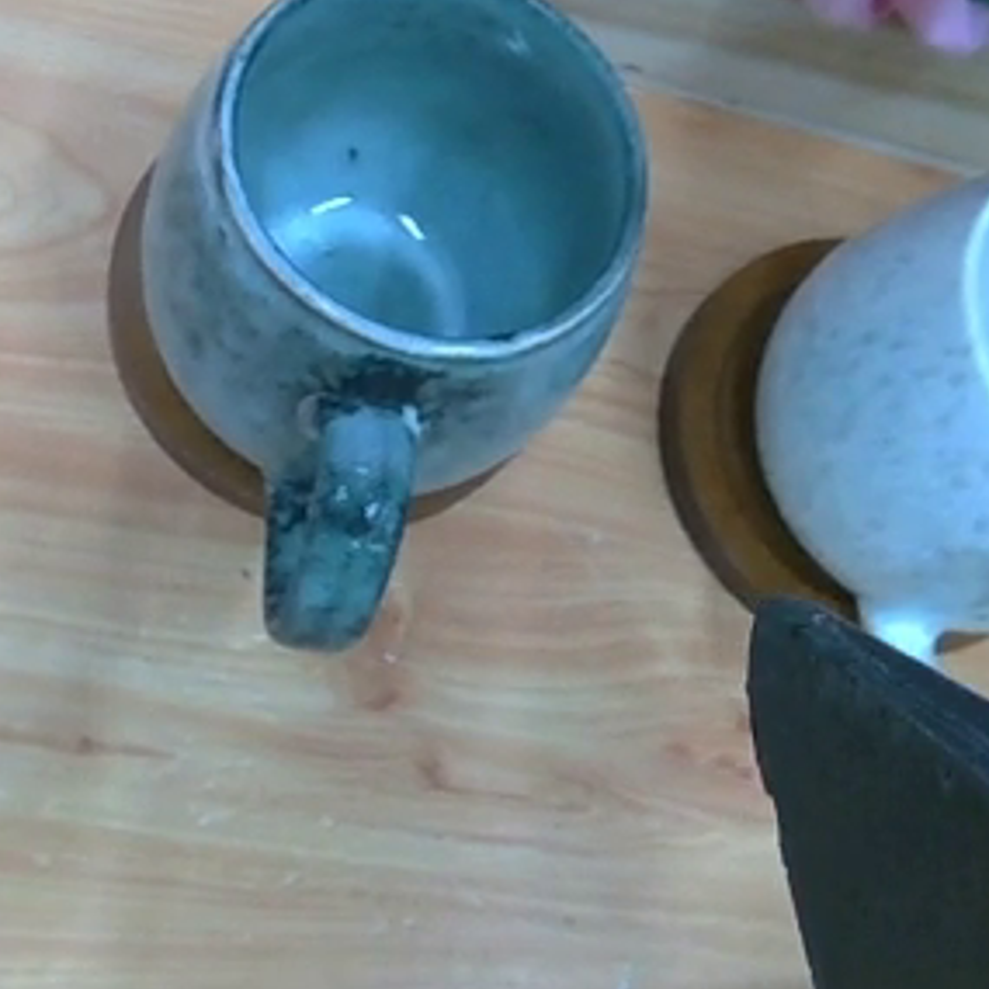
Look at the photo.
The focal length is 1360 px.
the depth at the grey cup? Answer in cm. Answer: 31.7 centimetres or so.
I'd like to know the width of the grey cup. Answer in cm. Answer: Somewhere near 8.6 centimetres.
For this image, determine the depth of the brown coaster near (220, 484). Answer in cm. Answer: Somewhere near 30.4 centimetres.
